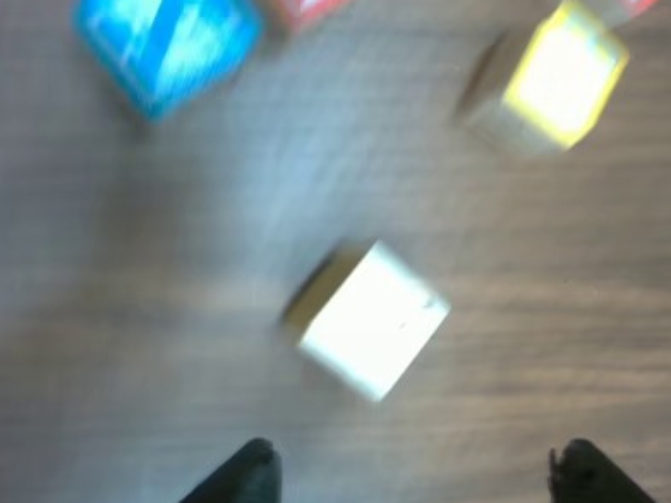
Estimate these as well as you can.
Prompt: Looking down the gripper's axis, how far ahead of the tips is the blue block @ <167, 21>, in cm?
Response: 7.2 cm

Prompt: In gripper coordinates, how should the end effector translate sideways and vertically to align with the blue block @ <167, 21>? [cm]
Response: 5.7 cm to the left, then 6.8 cm up

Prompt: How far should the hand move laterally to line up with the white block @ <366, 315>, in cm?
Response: 1.2 cm to the left

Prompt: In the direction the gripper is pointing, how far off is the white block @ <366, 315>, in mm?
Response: 63 mm

